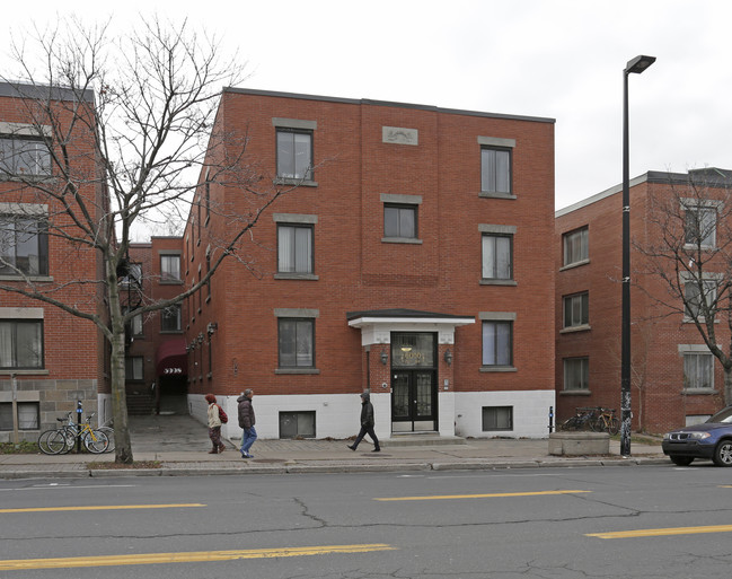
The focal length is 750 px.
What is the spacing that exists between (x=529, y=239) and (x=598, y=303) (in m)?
7.64

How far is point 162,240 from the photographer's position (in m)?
48.5

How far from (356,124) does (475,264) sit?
21.2 ft

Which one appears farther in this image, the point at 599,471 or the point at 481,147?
the point at 481,147

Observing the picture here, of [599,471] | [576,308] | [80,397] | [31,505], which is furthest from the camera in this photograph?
[576,308]

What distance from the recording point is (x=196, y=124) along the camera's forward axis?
18031 mm

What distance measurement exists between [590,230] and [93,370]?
2236cm

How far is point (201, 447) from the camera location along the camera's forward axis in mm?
22344

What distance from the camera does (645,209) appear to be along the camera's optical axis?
2978 centimetres

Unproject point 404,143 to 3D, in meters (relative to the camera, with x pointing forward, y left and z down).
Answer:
(26.14, -1.33, -5.05)

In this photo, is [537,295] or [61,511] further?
[537,295]

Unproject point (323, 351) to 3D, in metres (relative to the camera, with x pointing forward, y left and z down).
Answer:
(25.08, 1.43, 2.07)

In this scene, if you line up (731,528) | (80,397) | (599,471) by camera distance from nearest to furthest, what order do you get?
(731,528) < (599,471) < (80,397)

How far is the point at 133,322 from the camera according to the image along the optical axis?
4534 cm

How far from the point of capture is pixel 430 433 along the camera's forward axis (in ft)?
80.6

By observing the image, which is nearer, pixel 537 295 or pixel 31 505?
pixel 31 505

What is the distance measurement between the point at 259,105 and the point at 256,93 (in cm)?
41

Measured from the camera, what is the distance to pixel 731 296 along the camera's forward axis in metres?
24.2

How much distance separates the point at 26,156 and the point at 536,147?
17.3m

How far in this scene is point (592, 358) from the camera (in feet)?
110

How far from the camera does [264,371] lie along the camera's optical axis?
24.4 m

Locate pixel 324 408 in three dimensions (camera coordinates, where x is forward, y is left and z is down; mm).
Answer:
(24844, 1377, 3908)

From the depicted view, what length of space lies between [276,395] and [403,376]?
13.7 feet
